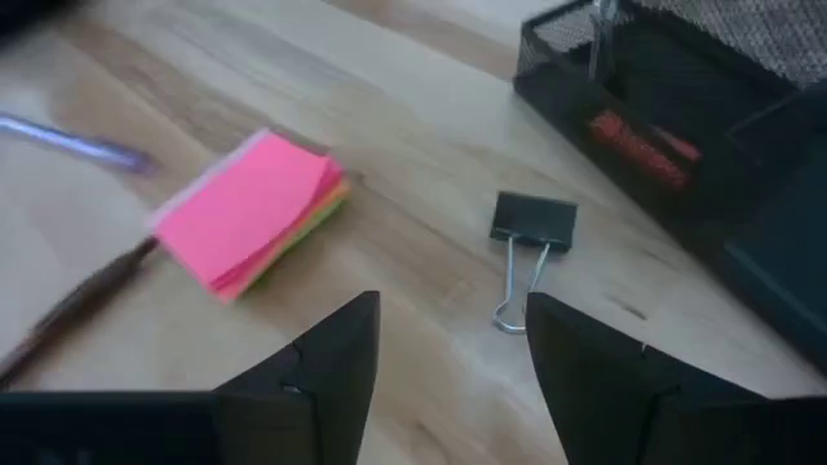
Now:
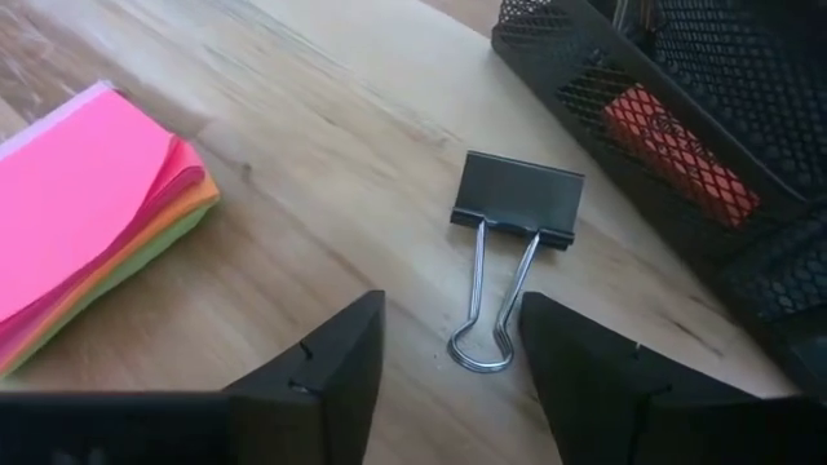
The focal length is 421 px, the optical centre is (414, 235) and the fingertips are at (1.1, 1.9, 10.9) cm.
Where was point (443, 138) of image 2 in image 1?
[485, 151]
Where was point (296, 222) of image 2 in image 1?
[396, 206]
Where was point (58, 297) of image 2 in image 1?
[262, 256]
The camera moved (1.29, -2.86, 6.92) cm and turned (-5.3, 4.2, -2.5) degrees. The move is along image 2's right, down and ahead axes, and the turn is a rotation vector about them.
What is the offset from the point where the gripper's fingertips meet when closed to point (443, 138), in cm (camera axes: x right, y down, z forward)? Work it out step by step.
Match in image 1: (485, 151)
Lens distortion: small
Without the rotation = (485, 151) rotated by (5.3, -4.2, 2.5) degrees = (459, 113)
Disparity in y = 113 − 138 = -25 px
Pixels from centre = 113 − 235 = -122 px
Depth = (focal length × move down − pixels from centre × move ahead) ÷ disparity = (421 × (-2.86) − (-122) × 6.92) ÷ (-25) = (-1204.06 − (-844.24)) ÷ (-25) = -359.82 ÷ (-25) = 14.4 cm
Right of the camera = (x − centre x) × depth ÷ focal length = (443 − 414) × 14.4 ÷ 421 = 1.0 cm
Down from the camera = (y − centre y) × depth ÷ focal length = (138 − 235) × 14.4 ÷ 421 = -3.3 cm
Offset = (right, down, depth) − fingertips = (1.0, -3.3, 14.4) − (1.1, 1.9, 10.9) = (-0.1, -5.2, 3.5) cm
Is that point where the fingertips would close? no
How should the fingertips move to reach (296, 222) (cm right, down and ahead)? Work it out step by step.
Match in image 1: (396, 206)
Lens distortion: small
Without the rotation = (396, 206) rotated by (5.3, -4.2, 2.5) degrees = (367, 165)
Disparity in x = 367 − 296 = 71 px
Pixels from centre = 367 − 414 = -47 px
Depth = (focal length × move right − pixels from centre × move ahead) ÷ disparity = (421 × 1.29 − (-47) × 6.92) ÷ 71 = (543.09 − (-325.24)) ÷ 71 = 868.33 ÷ 71 = 12.2 cm
Right of the camera = (x − centre x) × depth ÷ focal length = (296 − 414) × 12.2 ÷ 421 = -3.4 cm
Down from the camera = (y − centre y) × depth ÷ focal length = (222 − 235) × 12.2 ÷ 421 = -0.4 cm
Offset = (right, down, depth) − fingertips = (-3.4, -0.4, 12.2) − (1.1, 1.9, 10.9) = (-4.5, -2.3, 1.3) cm
Is that point where the fingertips would close? no
